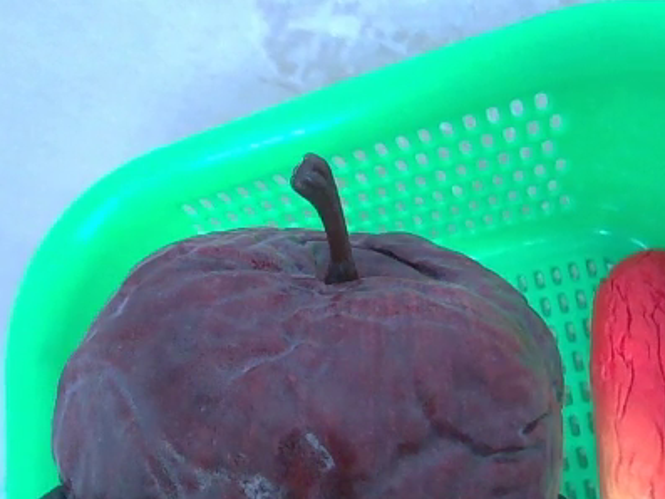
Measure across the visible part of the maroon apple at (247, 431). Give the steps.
Physical size ≈ 6.9 cm
Edges: (52, 431), (561, 431)
Size in the image = 561 - 52 = 509 px
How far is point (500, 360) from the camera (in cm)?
8.0
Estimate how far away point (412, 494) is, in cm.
7.4
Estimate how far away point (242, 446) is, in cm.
7.4
